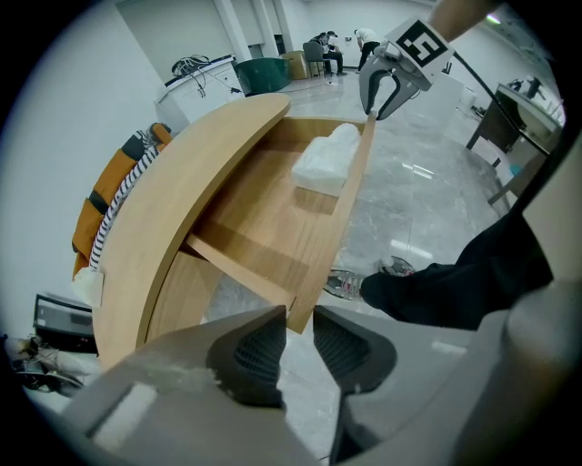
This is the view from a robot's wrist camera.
**Compute the depth of the spot at pixel column 278, row 291 in camera coordinates. (Unit: centimetres) Leave out the unit.**
12.6

**depth from camera for the spot at pixel column 253, row 228
(Unit: centimetres) Leave out the unit.**
20.9

**Say the depth of the spot at pixel column 329, row 122. (Unit: centimetres) Leave out the unit.**
22.3

